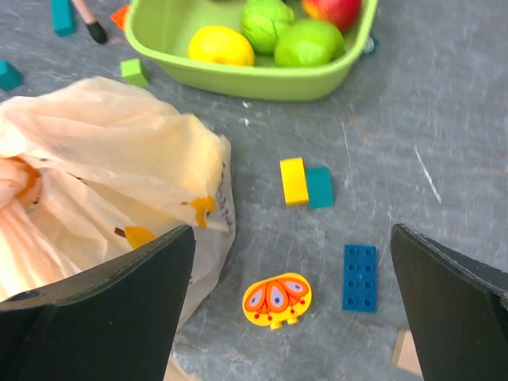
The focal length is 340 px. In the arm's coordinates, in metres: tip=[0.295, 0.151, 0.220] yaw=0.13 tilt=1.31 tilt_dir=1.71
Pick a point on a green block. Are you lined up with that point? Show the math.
Green block: pixel (134, 75)
Where the gripper would land, going straight down: (303, 291)
Error right in the image ≈ -0.211 m
Error up in the image ≈ 0.265 m
Image right, in the arm's axes = (cos(yaw), sin(yaw)) = (cos(0.13), sin(0.13)) = (0.992, 0.130)
Image up, in the arm's axes = (-sin(yaw), cos(yaw)) = (-0.130, 0.992)
Move = error right · image right + error up · image up = -0.211 · (0.992, 0.130) + 0.265 · (-0.130, 0.992) = (-0.244, 0.235) m
New position = tip + move = (0.295, 0.151) + (-0.244, 0.235) = (0.051, 0.386) m
Distance to move = √((-0.244)² + 0.235²) = 0.339 m
Lined up (within 0.02 m)? 0.339 ≥ 0.02, so no
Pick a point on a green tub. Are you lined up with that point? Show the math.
Green tub: pixel (164, 21)
Where the gripper would land, going straight down: (303, 291)
Error right in the image ≈ -0.178 m
Error up in the image ≈ 0.338 m
Image right, in the arm's axes = (cos(yaw), sin(yaw)) = (cos(0.13), sin(0.13)) = (0.992, 0.130)
Image up, in the arm's axes = (-sin(yaw), cos(yaw)) = (-0.130, 0.992)
Move = error right · image right + error up · image up = -0.178 · (0.992, 0.130) + 0.338 · (-0.130, 0.992) = (-0.221, 0.312) m
New position = tip + move = (0.295, 0.151) + (-0.221, 0.312) = (0.074, 0.463) m
Distance to move = √((-0.221)² + 0.312²) = 0.382 m
Lined up (within 0.02 m)? 0.382 ≥ 0.02, so no
